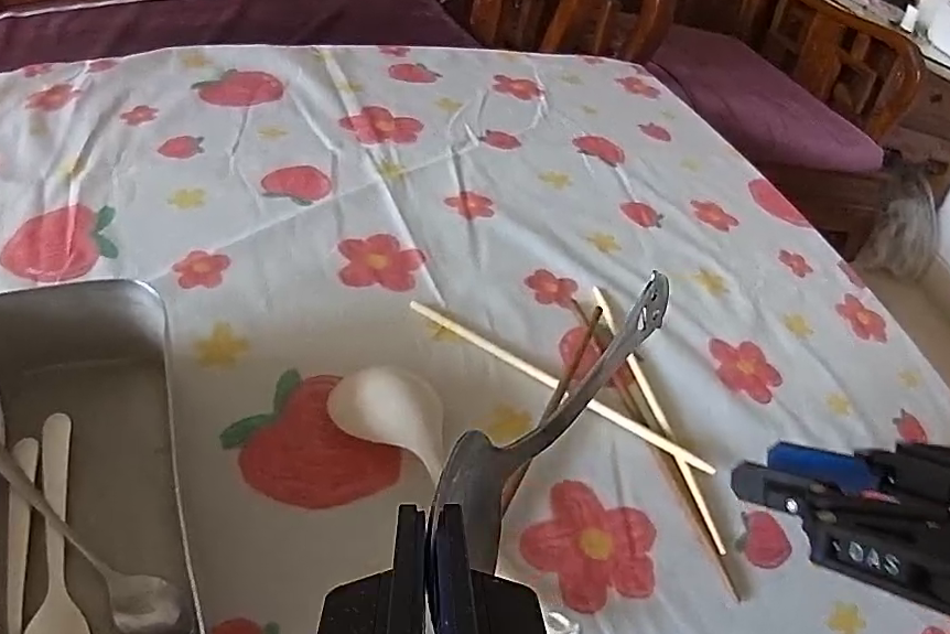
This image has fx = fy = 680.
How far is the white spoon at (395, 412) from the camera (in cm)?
32.7
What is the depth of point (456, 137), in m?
0.543
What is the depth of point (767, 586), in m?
0.298
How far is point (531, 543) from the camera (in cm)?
29.9
